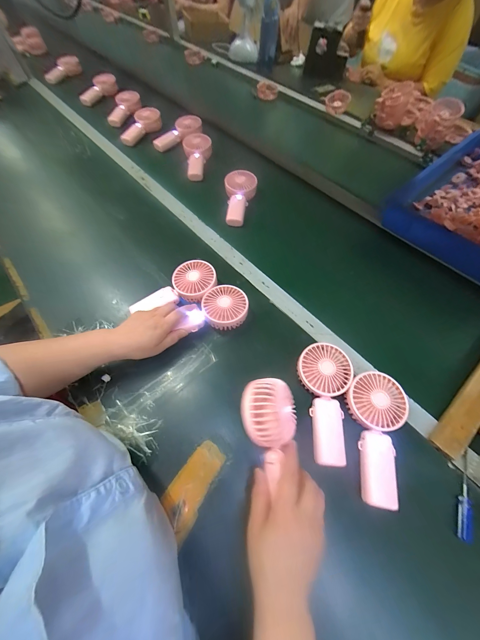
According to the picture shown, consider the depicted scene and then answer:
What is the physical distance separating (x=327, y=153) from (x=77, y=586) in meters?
1.328

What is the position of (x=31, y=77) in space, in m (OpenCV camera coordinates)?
(-0.823, -0.956, 0.932)

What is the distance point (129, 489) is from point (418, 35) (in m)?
1.743

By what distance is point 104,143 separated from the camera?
2.549ft

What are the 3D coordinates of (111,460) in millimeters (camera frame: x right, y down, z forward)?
(-137, 151, 253)

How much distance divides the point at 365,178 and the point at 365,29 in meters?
0.667

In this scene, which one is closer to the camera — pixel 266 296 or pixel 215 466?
pixel 215 466

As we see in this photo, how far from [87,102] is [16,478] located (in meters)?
1.310

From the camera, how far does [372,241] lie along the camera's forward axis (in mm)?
603

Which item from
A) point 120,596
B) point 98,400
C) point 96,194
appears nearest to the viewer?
point 120,596

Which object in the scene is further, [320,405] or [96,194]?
[96,194]

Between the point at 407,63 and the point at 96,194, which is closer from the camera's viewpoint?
the point at 96,194

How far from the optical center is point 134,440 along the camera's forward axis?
0.374 metres

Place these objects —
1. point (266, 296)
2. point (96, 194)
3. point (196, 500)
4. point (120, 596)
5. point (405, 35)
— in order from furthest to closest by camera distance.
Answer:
1. point (405, 35)
2. point (96, 194)
3. point (266, 296)
4. point (196, 500)
5. point (120, 596)

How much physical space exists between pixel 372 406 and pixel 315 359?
10.7 cm

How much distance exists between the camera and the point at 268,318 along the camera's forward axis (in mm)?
487

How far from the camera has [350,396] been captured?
37.7 cm

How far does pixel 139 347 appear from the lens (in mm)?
379

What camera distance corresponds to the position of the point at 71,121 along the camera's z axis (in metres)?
0.848

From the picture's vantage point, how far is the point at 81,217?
1100 millimetres

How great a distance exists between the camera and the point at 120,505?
229 millimetres

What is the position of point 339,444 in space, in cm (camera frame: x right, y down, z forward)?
(15.2, 18.9, 36.1)

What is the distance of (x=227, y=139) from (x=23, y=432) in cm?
95.1
